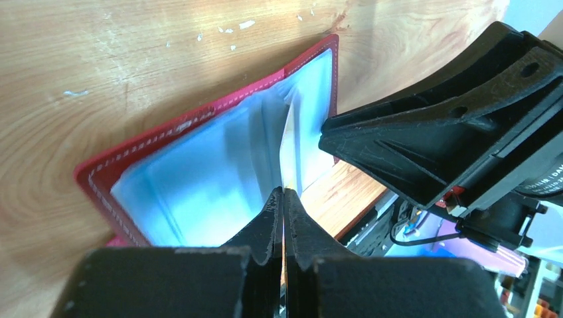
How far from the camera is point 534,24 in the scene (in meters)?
0.51

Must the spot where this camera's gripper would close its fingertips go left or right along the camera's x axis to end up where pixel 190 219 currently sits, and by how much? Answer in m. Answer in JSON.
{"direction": "left", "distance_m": 0.049}

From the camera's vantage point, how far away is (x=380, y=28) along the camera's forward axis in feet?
0.73

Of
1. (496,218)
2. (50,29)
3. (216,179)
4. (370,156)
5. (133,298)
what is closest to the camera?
(133,298)

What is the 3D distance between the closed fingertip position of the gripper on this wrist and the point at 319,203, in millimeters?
107

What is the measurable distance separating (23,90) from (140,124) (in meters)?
0.04

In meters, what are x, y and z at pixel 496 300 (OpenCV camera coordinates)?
(0.022, 0.015, 0.030)

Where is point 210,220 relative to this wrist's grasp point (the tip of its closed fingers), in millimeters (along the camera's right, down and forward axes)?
(-41, 16, 12)

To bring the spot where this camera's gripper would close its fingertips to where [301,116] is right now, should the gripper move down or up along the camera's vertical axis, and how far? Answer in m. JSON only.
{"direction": "up", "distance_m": 0.046}

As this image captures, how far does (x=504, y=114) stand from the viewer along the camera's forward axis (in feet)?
0.46

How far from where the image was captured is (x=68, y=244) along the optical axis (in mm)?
114

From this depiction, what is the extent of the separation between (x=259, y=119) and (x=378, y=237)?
0.31 m

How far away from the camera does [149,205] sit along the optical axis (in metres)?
0.13

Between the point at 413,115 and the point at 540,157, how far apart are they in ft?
0.20

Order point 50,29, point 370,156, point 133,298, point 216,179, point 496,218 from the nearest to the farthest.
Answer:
point 133,298
point 50,29
point 216,179
point 370,156
point 496,218

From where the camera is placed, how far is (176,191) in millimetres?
139

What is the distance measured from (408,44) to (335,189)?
0.505 feet

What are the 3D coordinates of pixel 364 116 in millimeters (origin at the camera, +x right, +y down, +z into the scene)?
(52, -31, 192)

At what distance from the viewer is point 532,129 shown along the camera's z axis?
0.439 ft

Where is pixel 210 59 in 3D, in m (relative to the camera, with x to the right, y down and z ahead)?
(-0.035, -0.047, 0.130)

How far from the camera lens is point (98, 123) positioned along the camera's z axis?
107 millimetres

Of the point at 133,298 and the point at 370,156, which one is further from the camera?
the point at 370,156

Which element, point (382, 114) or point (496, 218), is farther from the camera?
point (496, 218)

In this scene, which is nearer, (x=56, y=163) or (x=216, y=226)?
(x=56, y=163)

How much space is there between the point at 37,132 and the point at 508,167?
0.21 metres

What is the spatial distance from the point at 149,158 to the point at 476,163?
163 mm

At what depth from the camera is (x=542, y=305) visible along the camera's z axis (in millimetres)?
3631
